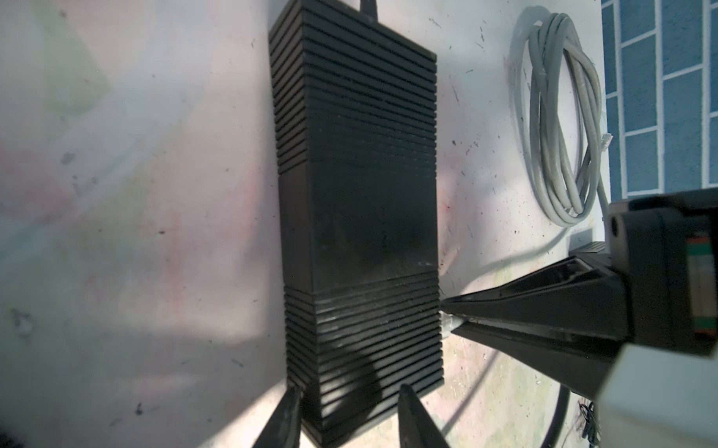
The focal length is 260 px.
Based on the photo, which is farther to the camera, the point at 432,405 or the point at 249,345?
the point at 432,405

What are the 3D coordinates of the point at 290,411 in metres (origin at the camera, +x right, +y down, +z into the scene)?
(-0.021, 0.053, 0.075)

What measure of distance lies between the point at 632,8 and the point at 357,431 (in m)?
0.637

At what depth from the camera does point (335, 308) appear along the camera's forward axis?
90 mm

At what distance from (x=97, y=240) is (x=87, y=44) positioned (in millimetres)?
50

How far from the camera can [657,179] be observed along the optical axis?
44.2cm

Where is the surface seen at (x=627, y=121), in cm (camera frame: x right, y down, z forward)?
(42.9, -15.1, 45.4)

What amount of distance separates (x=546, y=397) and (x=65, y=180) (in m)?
0.386

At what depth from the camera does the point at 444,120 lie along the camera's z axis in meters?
0.172

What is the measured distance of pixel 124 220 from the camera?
0.075 m

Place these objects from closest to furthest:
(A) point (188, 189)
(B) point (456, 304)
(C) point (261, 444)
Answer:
(C) point (261, 444)
(A) point (188, 189)
(B) point (456, 304)

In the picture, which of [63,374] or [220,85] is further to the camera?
[220,85]

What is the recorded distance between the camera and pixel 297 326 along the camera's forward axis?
3.71 inches

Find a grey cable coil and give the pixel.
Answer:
(561, 122)

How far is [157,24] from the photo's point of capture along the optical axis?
8.3cm

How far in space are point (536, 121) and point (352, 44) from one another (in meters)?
0.223

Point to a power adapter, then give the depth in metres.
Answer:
[356,215], 0.097 metres

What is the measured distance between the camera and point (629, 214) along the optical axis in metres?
0.093

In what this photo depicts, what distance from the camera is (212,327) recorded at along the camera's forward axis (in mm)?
87
